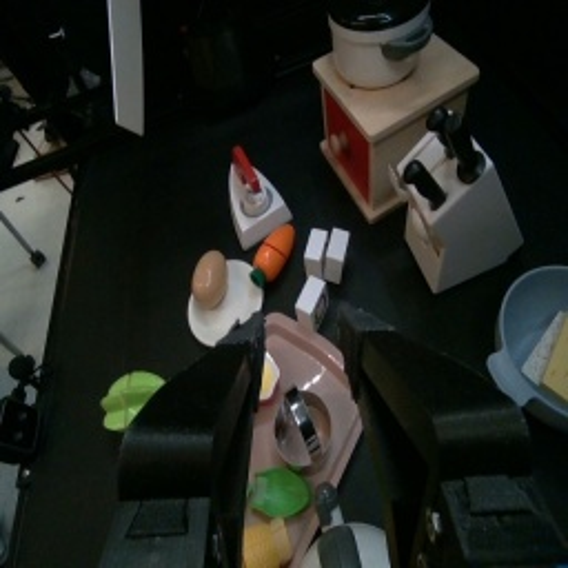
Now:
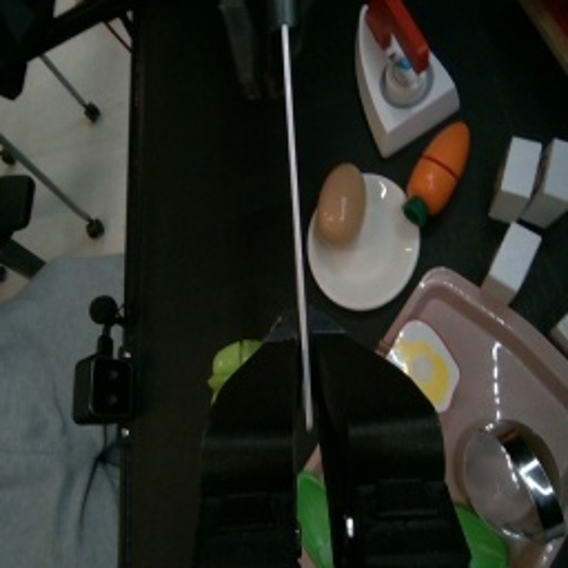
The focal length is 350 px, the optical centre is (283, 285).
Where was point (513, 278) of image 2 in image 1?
[308, 307]
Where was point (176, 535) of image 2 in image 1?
[61, 549]
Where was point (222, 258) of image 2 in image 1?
[127, 326]
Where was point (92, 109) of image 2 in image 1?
[38, 256]
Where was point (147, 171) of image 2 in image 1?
[75, 271]
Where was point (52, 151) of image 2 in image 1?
out of view
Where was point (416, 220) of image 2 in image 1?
[258, 284]
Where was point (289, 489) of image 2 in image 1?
on the gripper
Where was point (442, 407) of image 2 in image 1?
[267, 396]
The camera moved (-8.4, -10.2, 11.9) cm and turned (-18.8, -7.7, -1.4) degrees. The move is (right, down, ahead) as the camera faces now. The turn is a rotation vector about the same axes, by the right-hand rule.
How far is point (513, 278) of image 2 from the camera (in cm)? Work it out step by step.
Same point in image 1: (308, 307)
Lens distortion: small
With the camera's turn undone = (308, 307) rotated by (18.8, 7.7, 1.4) degrees = (359, 190)
Disparity in x = 359 - 513 = -154 px
Pixels from centre = 359 - 283 = 76 px
Depth = (focal length * move right - pixels from centre * move ahead) / disparity = (350 * (-8.4) - 76 * 11.9) / (-154) = (-2940 - 904.4) / (-154) = -3844.4 / (-154) = 25.0 cm
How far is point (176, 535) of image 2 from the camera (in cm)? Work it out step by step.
Same point in image 1: (61, 549)
Lens distortion: small, but non-square pixels can throw off triangulation
Depth ~ 31.6 cm
